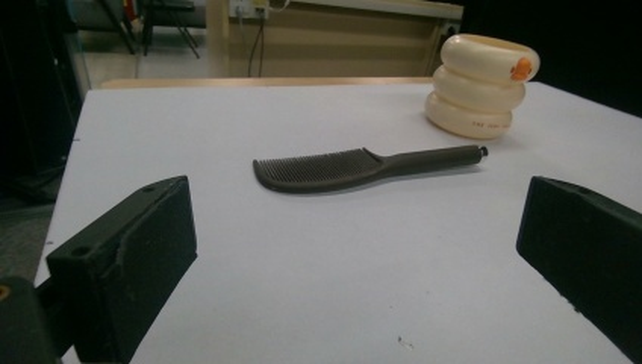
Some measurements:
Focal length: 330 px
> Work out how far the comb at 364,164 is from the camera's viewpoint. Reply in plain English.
About 27.7 cm.
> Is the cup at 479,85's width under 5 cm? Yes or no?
no
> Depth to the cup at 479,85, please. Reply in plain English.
34.9 cm, roughly.
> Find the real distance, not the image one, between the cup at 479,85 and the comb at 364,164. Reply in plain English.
About 17.5 cm.
